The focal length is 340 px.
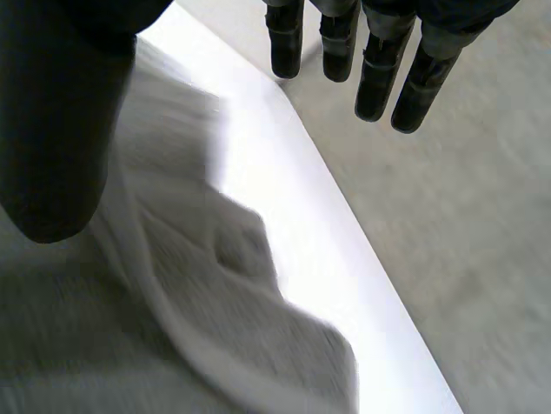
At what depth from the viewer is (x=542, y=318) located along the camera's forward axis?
0.470 metres

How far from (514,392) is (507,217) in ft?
0.801

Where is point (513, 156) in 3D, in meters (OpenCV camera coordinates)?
(0.368, -0.079, 0.529)

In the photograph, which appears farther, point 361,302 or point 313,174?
point 313,174

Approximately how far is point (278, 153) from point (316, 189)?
0.094 m

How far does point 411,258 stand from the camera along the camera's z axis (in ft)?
1.927

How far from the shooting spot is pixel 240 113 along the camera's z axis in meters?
0.500

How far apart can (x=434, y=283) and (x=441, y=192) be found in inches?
5.96

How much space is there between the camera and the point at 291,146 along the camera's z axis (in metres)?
0.600

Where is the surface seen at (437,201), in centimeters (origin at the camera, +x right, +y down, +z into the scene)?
(27.5, -1.0, 58.1)

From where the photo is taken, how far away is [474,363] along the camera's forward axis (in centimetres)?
50.5

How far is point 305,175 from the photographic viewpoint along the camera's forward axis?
567 mm

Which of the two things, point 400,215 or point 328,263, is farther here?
point 400,215

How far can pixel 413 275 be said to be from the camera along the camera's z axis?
0.580 meters

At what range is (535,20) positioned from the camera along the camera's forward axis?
54.7cm

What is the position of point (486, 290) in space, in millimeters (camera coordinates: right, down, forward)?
(317, 125, 515)

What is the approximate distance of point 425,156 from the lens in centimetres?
60.8

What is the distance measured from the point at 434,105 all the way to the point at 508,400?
0.473 metres

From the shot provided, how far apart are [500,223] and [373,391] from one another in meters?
0.350

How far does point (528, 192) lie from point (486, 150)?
9.0 cm
